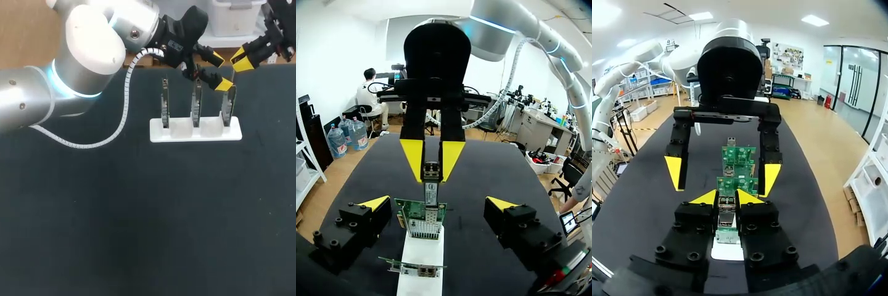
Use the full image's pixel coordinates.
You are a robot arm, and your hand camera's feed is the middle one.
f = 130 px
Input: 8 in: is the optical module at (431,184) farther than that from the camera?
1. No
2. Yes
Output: 1
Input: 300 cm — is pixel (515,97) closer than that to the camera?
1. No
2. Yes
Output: 2
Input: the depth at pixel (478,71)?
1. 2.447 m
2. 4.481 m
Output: 1
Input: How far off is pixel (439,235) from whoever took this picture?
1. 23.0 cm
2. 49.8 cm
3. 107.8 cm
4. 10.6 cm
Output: 1
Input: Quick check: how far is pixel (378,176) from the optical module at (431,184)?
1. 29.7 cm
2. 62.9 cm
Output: 1
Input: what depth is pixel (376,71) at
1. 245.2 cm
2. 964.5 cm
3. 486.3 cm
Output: 1
